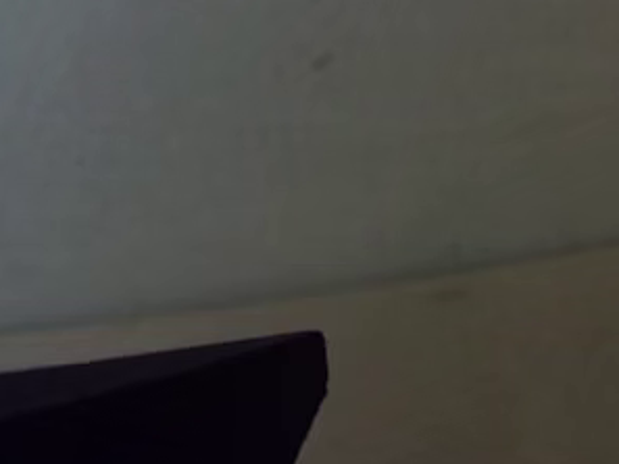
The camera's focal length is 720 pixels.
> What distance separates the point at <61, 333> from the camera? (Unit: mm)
656 millimeters
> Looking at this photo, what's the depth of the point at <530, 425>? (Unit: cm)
33.7 centimeters
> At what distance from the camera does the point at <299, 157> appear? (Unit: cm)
58.7 centimeters
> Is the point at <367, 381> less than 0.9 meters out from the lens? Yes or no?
Yes
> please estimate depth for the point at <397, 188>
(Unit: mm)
572 millimeters
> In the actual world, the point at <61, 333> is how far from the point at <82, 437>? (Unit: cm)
63.4 centimeters
